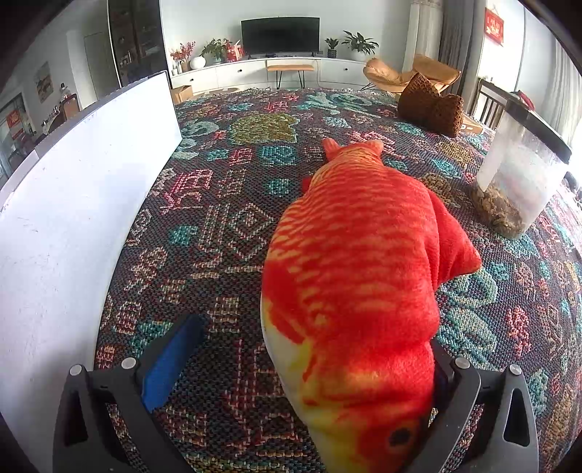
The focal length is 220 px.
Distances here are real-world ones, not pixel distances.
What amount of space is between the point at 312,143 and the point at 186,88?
269.7cm

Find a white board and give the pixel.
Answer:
[73, 203]

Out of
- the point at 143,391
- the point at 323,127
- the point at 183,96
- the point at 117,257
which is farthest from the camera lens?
the point at 183,96

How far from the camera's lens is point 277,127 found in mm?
252

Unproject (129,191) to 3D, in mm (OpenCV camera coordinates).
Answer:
(-140, -49, 148)

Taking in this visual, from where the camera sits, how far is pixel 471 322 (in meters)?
0.11

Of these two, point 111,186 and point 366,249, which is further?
point 111,186

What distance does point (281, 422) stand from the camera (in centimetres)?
8.3

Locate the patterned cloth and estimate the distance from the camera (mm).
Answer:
[226, 226], 153 mm

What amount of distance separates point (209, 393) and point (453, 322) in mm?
145

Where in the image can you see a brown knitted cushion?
(429,106)

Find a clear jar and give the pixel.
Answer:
(520,181)

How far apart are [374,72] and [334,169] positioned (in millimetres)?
2083

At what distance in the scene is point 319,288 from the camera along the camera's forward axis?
0.07 m

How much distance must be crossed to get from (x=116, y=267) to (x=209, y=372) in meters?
0.11

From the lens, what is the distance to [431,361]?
61 mm

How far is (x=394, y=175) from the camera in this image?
0.309 feet

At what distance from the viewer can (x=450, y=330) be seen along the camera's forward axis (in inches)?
4.18

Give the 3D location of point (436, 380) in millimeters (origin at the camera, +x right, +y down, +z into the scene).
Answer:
(53, 49, 61)

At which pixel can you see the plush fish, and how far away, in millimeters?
(357, 262), 71 millimeters

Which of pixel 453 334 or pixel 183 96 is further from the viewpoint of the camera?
pixel 183 96

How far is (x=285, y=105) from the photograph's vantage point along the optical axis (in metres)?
0.31
